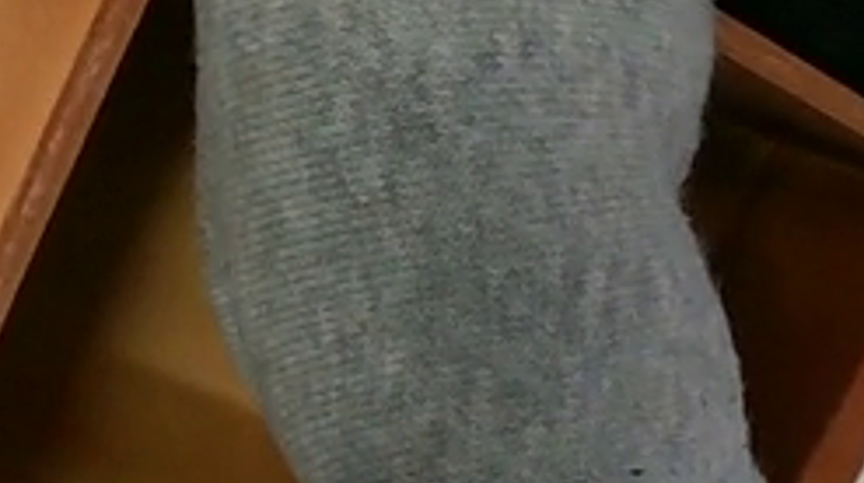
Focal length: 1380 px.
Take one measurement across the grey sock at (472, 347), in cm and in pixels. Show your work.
Physical span: about 4.3 cm
Edges: (254, 381), (717, 309)
Span in the image = sqrt((717 - 254)^2 + (381 - 309)^2) = 469 px
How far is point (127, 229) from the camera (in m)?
0.165
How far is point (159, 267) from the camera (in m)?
0.168
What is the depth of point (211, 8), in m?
0.116
